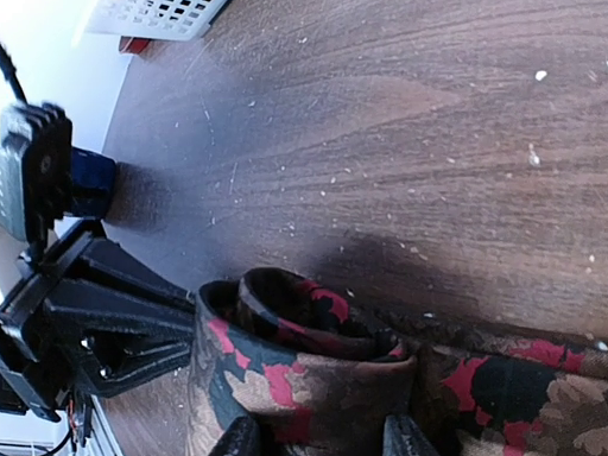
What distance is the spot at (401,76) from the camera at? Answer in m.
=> 0.138 m, roughly.
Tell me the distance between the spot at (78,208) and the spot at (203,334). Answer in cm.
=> Approximately 40.2 cm.
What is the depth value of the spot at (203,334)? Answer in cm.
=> Around 10.3 cm.
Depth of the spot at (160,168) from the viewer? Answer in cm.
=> I'd estimate 32.4 cm.
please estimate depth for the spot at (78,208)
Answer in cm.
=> Its depth is about 42.3 cm.
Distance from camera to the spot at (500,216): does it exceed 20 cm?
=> No.
